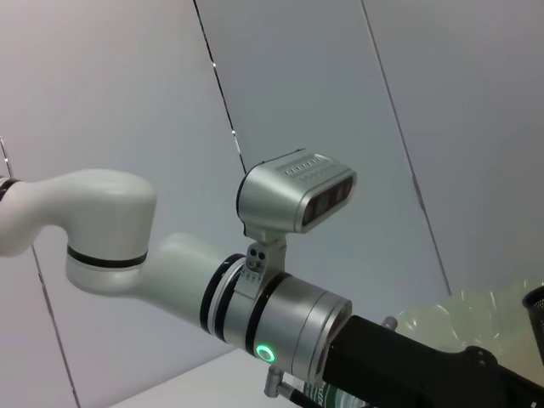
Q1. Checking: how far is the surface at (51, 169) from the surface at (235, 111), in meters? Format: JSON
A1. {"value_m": 0.35}

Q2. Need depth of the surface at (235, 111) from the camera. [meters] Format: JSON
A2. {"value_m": 0.99}

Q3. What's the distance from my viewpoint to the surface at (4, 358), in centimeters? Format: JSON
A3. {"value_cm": 76}

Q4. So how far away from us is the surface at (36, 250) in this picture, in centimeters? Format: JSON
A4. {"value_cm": 81}

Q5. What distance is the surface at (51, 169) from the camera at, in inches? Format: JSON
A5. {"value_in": 33}

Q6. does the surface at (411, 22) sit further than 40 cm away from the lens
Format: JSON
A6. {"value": true}

